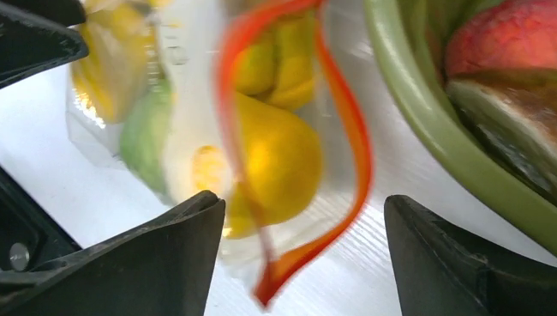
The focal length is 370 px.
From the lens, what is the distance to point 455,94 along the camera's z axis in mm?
127

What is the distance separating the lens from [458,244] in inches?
3.39

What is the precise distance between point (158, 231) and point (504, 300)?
80mm

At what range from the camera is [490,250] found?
8.2cm

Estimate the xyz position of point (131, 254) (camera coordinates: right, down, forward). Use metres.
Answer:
(-0.032, 0.021, 0.084)

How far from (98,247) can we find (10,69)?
16.3cm

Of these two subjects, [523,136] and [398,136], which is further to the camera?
[398,136]

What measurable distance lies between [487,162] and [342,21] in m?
0.211

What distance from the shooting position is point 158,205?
0.345 m

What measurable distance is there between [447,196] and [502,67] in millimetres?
111

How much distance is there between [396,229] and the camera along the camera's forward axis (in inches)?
5.03

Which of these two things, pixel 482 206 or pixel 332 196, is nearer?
pixel 482 206

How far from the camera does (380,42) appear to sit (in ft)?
0.307

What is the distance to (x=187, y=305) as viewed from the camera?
111 mm

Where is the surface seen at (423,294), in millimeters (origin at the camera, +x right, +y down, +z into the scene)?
(40, 37, 99)

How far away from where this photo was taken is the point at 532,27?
0.143 m

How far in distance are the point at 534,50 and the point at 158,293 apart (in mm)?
162

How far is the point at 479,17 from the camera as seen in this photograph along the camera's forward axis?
0.164 m

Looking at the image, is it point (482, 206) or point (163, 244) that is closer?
point (163, 244)

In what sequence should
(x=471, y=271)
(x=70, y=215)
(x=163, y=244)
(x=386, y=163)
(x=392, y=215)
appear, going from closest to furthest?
1. (x=471, y=271)
2. (x=163, y=244)
3. (x=392, y=215)
4. (x=386, y=163)
5. (x=70, y=215)

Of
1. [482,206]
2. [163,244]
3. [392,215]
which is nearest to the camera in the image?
[163,244]

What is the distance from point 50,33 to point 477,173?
0.216m

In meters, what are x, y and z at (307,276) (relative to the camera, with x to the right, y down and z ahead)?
(0.023, 0.090, 0.283)
